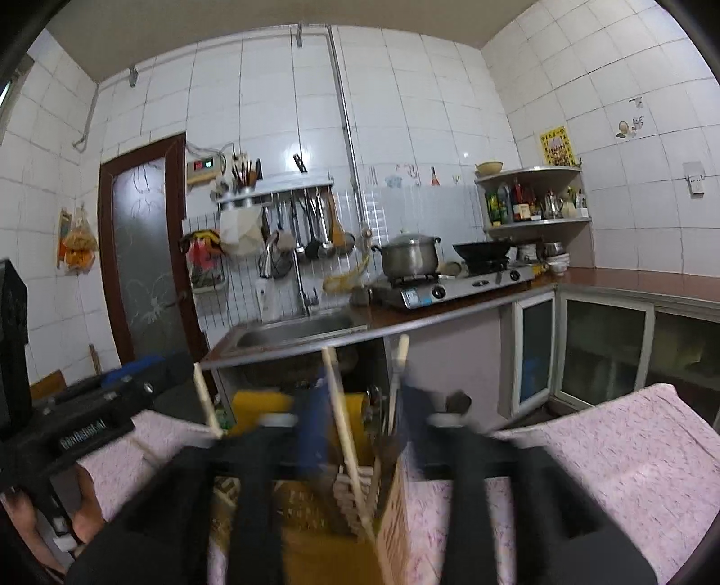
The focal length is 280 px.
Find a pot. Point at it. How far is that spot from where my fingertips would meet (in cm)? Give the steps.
Where the fingertips would meet: pixel (363, 371), depth ≈ 12.9 cm
Pot: pixel (411, 254), depth ≈ 109.3 cm
Forward = object depth − fingertip depth = 109.3 − 12.9 = 96.4 cm
Right of the fingertips ≈ 20.0 cm
Down from the fingertips ≈ -19.9 cm
Total distance = √(forward² + right² + down²) = √(96.4² + 20.0² + (-19.9)²) = 100.4 cm
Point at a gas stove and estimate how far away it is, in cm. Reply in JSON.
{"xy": [438, 289], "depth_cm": 100.7}
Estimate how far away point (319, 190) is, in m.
1.281
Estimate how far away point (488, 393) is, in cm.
114.3
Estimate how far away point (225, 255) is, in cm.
126.8
